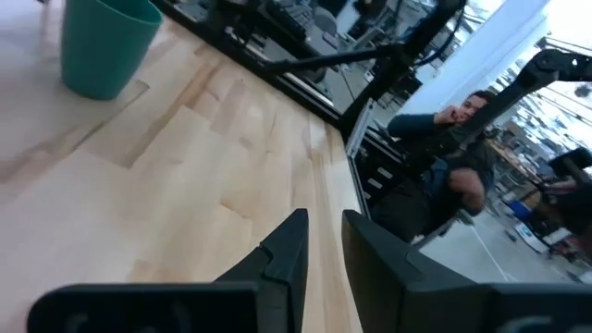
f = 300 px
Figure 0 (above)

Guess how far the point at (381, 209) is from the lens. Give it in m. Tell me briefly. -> Roughly 0.871 meters.
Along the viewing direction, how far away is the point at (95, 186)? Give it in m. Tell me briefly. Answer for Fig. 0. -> Maybe 0.244 meters.
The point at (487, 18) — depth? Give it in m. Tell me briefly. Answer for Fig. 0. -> Depth: 3.355 meters.
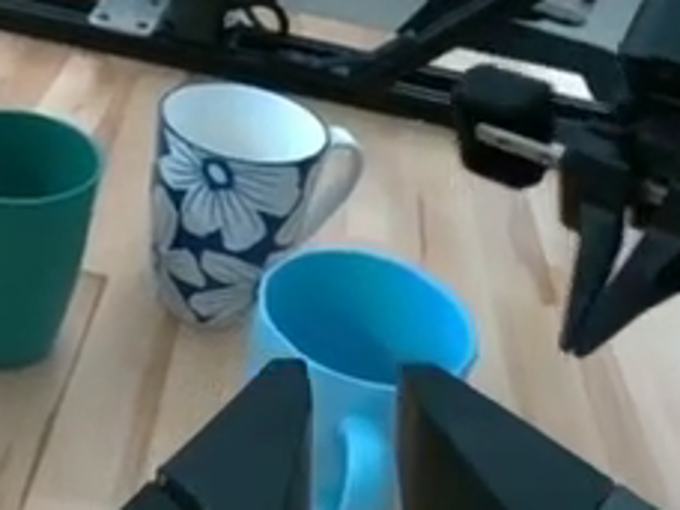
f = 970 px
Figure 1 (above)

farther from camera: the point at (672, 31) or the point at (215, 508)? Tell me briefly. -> The point at (672, 31) is more distant.
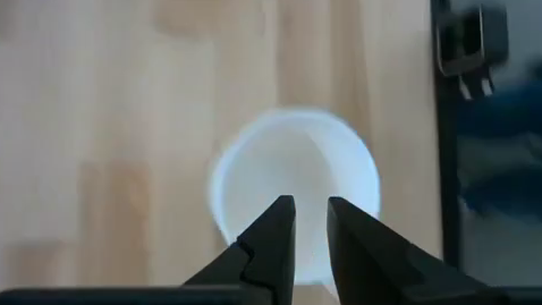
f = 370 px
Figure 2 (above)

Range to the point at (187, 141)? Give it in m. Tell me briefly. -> I'd say 0.259 meters.
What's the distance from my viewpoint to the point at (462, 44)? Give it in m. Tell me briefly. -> 0.279 meters, roughly.
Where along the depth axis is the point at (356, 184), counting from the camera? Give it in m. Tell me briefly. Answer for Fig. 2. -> Maybe 0.204 meters.
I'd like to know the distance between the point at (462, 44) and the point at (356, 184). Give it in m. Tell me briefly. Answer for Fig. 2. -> The distance is about 0.161 meters.
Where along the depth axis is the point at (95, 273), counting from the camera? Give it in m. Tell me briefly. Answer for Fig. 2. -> I'd say 0.239 meters.
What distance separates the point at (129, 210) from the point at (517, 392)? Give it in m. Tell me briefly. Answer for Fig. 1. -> 0.248 meters or so.
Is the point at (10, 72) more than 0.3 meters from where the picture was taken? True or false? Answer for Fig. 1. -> True
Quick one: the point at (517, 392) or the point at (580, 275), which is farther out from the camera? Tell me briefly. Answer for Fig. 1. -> That's the point at (517, 392).
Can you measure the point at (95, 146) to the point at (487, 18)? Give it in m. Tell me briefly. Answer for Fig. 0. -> approx 4.216 meters
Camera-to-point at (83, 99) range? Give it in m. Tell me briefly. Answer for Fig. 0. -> 0.301 meters.
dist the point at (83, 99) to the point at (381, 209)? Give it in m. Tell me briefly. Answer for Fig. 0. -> Straight line: 0.756 meters.
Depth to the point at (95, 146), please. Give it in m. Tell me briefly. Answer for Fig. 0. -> It's 0.271 meters away.
